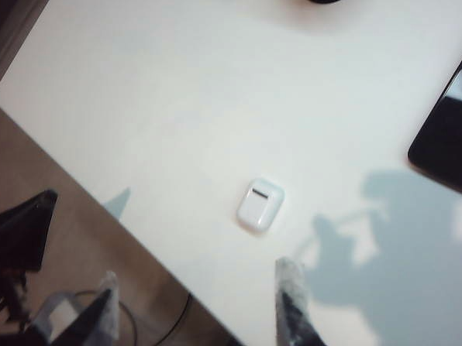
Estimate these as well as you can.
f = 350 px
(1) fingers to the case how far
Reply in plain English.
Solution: Measured from the fingertips, the case is 31.1 cm away.
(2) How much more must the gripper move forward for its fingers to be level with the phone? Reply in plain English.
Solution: Along the gripper's pointing direction, the phone lies ahead of the fingertips by 24.5 cm.
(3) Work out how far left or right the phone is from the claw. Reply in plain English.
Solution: The lateral offset of the phone from the gripper fingertips is 21.7 cm to the right.
